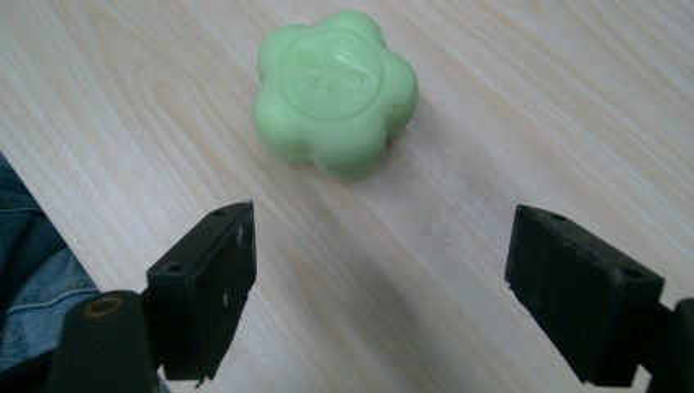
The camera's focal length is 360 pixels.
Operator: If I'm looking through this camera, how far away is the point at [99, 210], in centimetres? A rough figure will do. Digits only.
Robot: 15
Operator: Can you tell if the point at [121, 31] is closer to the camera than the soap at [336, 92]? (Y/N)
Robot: N
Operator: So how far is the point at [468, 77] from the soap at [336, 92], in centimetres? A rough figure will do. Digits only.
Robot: 8
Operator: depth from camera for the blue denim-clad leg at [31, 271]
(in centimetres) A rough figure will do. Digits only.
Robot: 27
